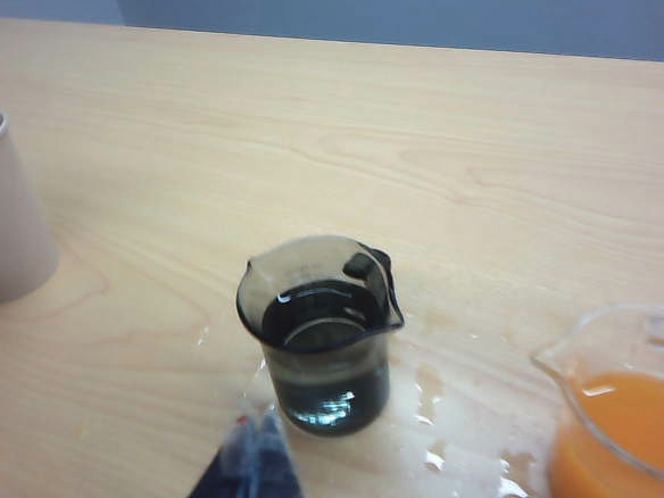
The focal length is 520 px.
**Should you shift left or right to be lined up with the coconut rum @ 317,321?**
Right

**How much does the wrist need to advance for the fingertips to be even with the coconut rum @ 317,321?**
4.1 inches

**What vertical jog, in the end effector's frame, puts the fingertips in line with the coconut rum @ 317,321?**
Down: 2.7 inches

